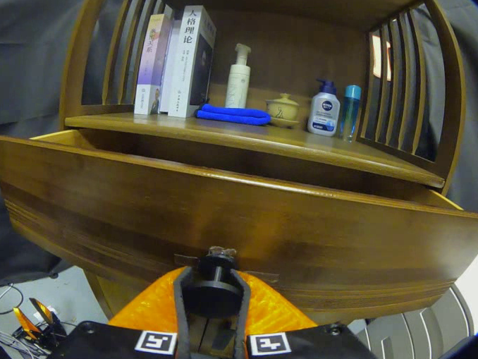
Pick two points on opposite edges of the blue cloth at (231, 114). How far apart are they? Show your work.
Real size ~ 13.3 cm
Endpoints: (197, 110), (270, 119)
Apparent size = sqrt((270 - 197)**2 + (119 - 110)**2) = 74 px
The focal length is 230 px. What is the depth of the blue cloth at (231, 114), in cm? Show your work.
Depth = focal length * real size / apparent size = 230 * 13.3 / 74 = 41.3 cm
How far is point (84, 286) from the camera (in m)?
0.76
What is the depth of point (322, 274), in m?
0.13
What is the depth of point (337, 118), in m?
0.43
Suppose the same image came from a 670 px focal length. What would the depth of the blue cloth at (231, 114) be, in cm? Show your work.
Depth = focal length * real size / apparent size = 670 * 13.3 / 74 = 120.4 cm
